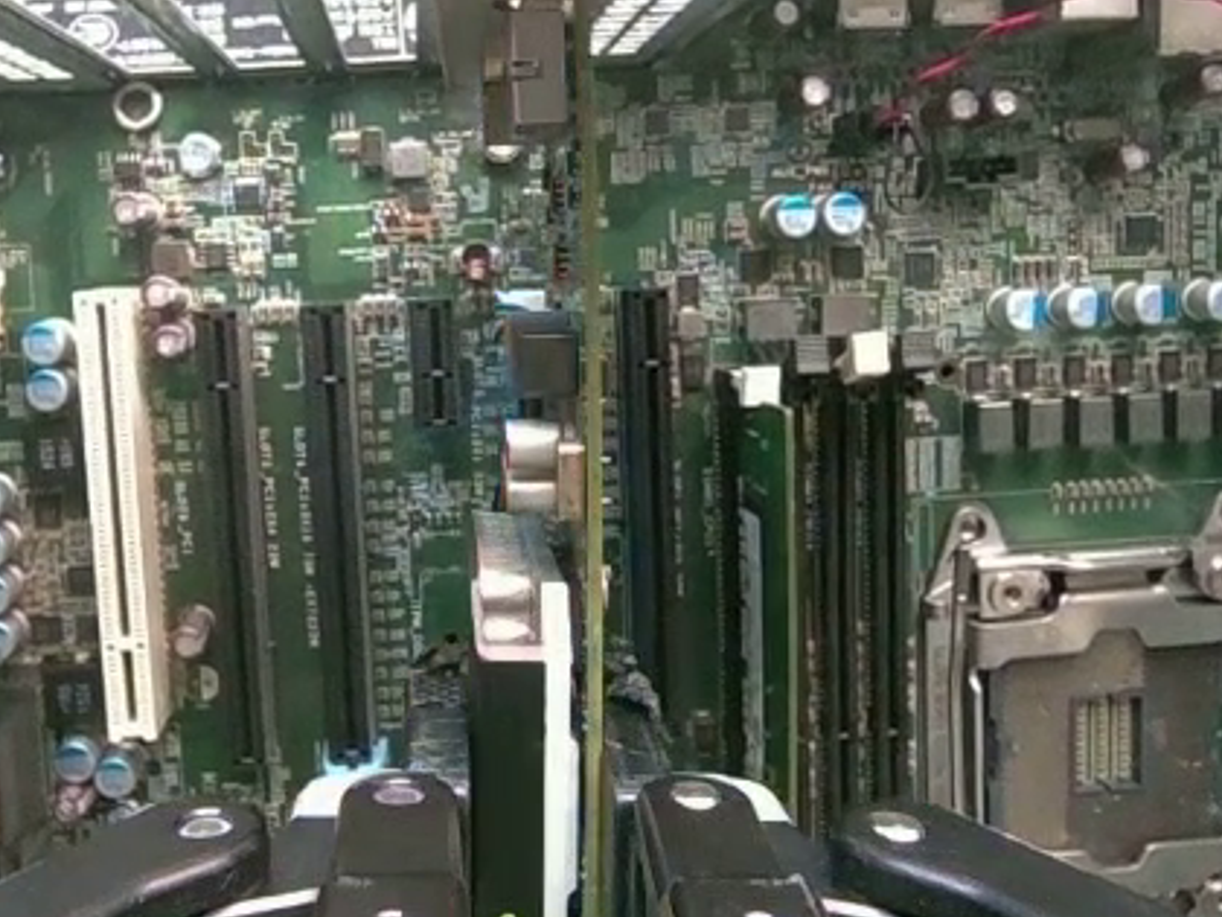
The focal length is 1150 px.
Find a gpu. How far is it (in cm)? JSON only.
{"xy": [525, 717], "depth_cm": 12.1}
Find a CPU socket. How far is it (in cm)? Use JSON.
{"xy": [1101, 717], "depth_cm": 23.6}
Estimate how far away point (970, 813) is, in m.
0.235
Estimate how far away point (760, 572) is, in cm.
21.2
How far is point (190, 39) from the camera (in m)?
0.184
